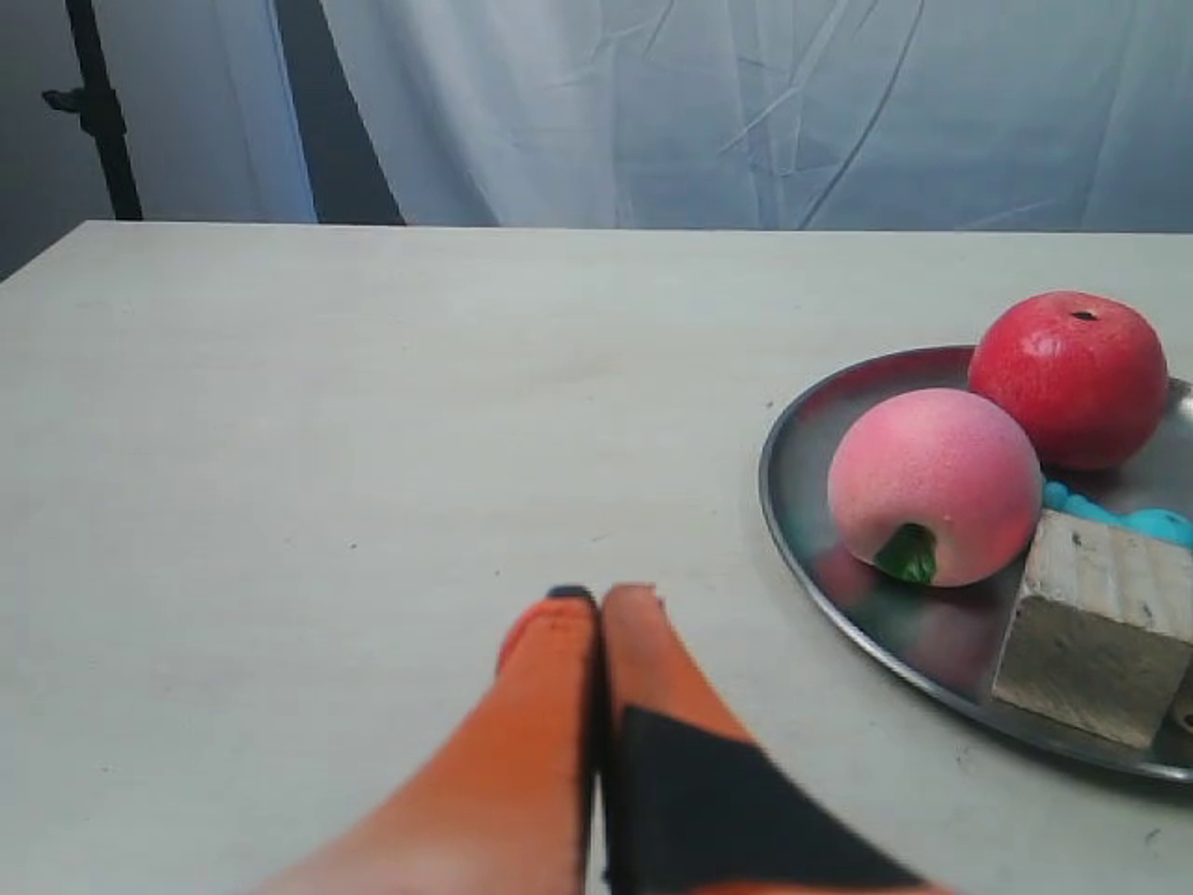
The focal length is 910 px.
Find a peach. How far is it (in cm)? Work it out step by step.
Pixel: (934, 476)
Edges: (912, 580), (960, 390)
Size in the image = √((960 - 912)² + (580 - 390)²) = 196 px
Real size ≈ 7.6 cm
Depth = focal length × real size / size in the image = 910 × 7.6 / 196 = 35.3 cm
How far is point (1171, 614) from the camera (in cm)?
28.5
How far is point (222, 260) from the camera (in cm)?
65.1
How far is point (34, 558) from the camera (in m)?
0.393
